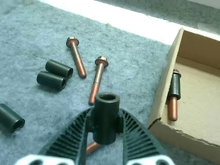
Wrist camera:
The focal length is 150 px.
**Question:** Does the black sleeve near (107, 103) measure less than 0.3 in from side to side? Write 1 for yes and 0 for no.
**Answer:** 0

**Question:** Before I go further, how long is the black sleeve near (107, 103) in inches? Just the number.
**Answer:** 1.5

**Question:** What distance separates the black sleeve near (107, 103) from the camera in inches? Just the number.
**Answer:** 4.4

